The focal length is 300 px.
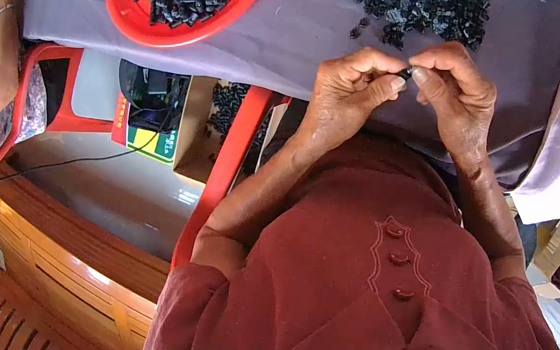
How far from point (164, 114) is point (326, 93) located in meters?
0.696

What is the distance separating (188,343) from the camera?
0.565 feet

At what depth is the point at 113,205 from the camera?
3.565 feet

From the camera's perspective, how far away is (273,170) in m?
0.304

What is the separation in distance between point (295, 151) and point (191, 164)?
679mm

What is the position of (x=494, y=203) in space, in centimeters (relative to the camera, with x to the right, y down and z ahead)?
(24.1, 3.5, 27.3)

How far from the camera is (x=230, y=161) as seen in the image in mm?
413

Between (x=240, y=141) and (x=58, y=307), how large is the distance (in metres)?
1.063

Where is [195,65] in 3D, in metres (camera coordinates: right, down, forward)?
(-0.115, -0.145, 0.370)

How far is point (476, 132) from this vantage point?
222 millimetres

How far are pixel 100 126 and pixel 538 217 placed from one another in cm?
128.7

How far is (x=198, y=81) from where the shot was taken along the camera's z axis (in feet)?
2.650

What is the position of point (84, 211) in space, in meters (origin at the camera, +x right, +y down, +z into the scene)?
(-0.818, 0.157, 1.046)

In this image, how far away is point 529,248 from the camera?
681 millimetres

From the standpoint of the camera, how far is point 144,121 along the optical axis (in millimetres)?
837

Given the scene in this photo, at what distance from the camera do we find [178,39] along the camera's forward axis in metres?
0.342
